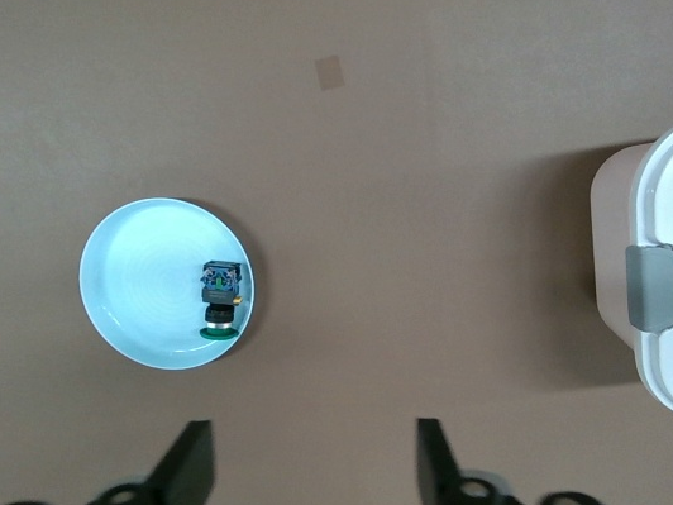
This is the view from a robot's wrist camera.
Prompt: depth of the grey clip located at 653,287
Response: 353 mm

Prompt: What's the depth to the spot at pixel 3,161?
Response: 523 mm

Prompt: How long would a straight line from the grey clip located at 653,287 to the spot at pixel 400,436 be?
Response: 314 mm

